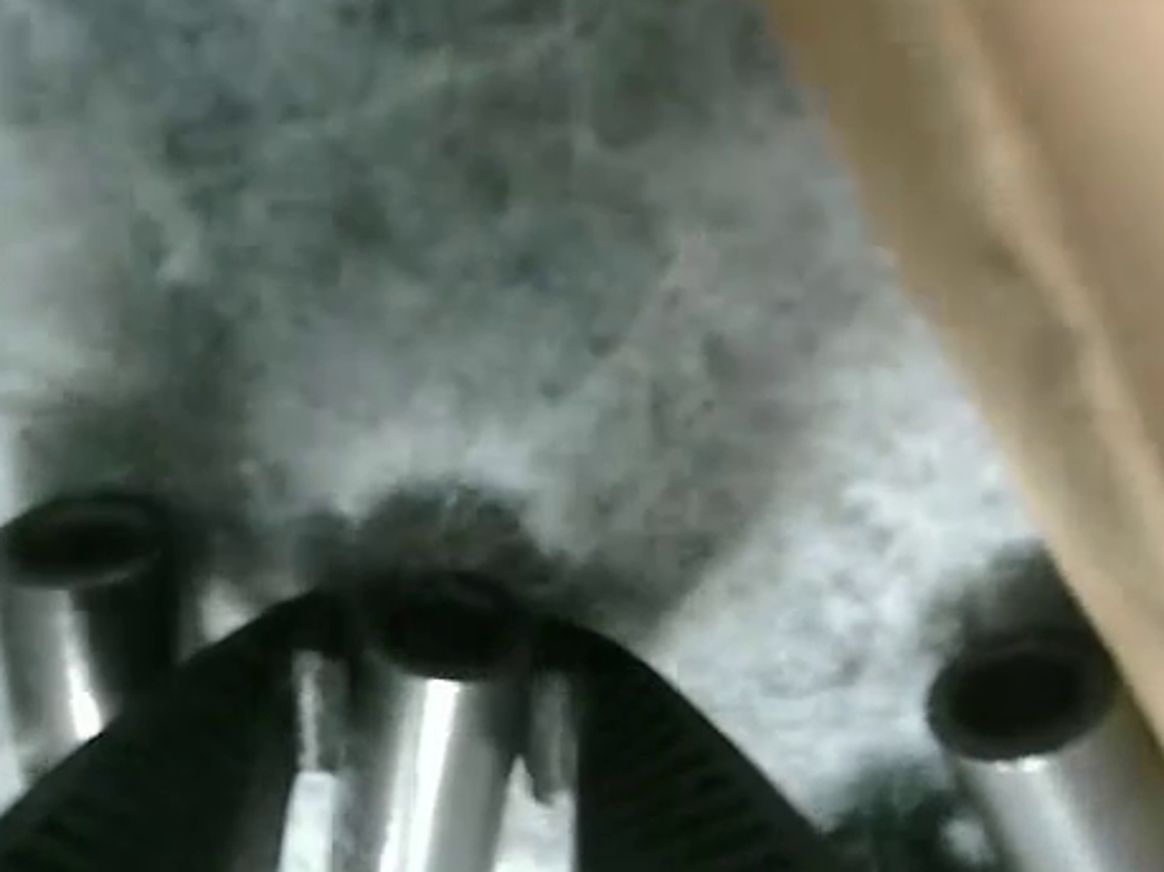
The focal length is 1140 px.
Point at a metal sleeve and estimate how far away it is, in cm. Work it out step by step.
Pixel: (1035, 723)
Endpoints: (1001, 853), (1162, 767)
Size in the image = sqrt((1162 - 1001)**2 + (853 - 767)**2) = 183 px
Real size ~ 1.7 cm
Distance = focal length * real size / size in the image = 1140 * 1.7 / 183 = 10.6 cm
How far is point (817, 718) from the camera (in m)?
0.118
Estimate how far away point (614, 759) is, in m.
0.102
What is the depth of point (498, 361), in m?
0.101
